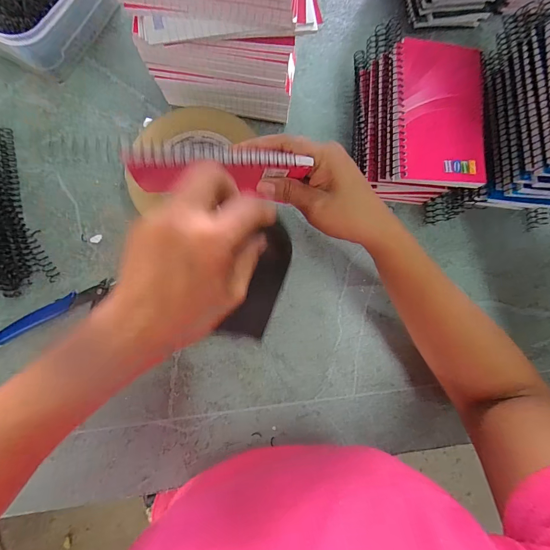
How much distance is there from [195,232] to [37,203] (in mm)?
266

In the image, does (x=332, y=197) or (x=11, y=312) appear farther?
(x=11, y=312)

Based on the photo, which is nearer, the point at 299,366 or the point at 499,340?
the point at 499,340

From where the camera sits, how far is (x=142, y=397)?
1.044 feet

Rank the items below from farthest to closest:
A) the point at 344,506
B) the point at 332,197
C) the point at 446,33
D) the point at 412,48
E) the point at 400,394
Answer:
the point at 446,33
the point at 400,394
the point at 412,48
the point at 332,197
the point at 344,506

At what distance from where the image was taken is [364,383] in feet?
1.12

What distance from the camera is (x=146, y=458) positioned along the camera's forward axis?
0.31 m

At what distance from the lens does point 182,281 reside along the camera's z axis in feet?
0.56

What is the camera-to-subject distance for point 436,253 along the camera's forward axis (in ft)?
1.23

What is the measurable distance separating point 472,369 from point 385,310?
0.10m

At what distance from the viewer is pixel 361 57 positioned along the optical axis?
35.6cm

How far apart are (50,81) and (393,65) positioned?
361 millimetres

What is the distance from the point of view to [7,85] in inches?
13.92

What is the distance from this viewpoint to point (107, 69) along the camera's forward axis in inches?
14.35

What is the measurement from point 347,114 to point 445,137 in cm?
13.2

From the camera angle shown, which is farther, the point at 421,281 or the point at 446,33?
the point at 446,33

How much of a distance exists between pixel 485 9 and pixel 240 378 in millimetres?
530

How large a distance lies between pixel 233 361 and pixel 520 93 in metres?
0.38

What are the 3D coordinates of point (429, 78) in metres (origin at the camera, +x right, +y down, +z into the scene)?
(0.139, -0.177, 0.294)

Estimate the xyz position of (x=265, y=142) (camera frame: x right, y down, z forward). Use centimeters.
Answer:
(-0.7, -9.7, 23.7)

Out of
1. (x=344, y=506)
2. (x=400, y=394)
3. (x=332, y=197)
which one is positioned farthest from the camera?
(x=400, y=394)

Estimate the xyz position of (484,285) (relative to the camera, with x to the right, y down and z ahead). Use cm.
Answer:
(23.7, 1.2, 36.9)

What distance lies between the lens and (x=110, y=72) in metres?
0.36
